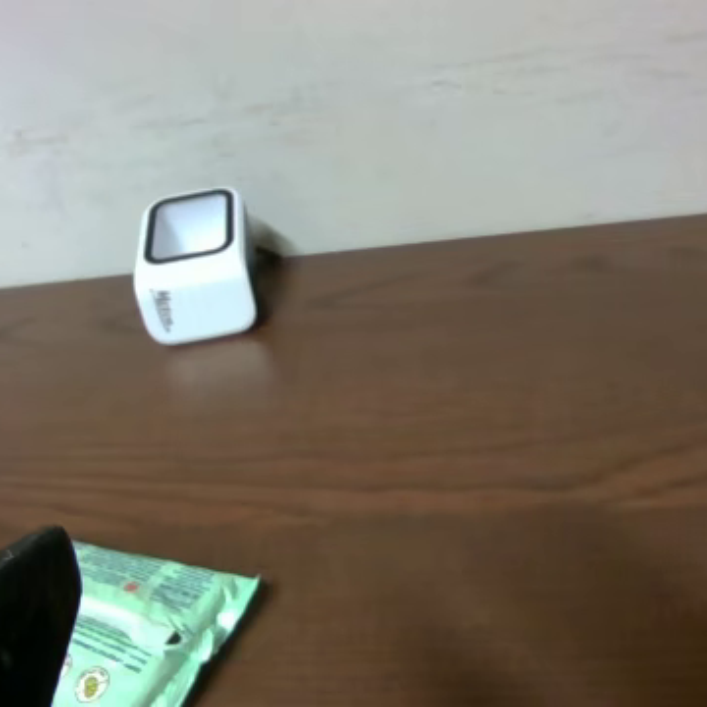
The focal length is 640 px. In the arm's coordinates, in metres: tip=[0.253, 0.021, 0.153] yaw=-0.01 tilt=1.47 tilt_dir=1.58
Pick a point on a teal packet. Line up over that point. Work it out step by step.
Teal packet: at (160, 605)
Where the gripper would land: below the image
Gap right in the image: about -0.118 m
Gap up in the image: about 0.106 m
Image right, in the arm's axes = (cos(yaw), sin(yaw)) = (cos(-0.01), sin(-0.01)) = (1.000, -0.010)
Image up, in the arm's axes = (-sin(yaw), cos(yaw)) = (0.010, 1.000)
Move = gap right * image right + gap up * image up = -0.118 * (1.000, -0.010) + 0.106 * (0.010, 1.000) = (-0.117, 0.107) m
Goal = tip + move = (0.253, 0.021) + (-0.117, 0.107) = (0.136, 0.128) m
Distance to move = sqrt((-0.117)^2 + 0.107^2) = 0.159 m
Already lined up (within 0.02 m)? 0.159 >= 0.02, so no
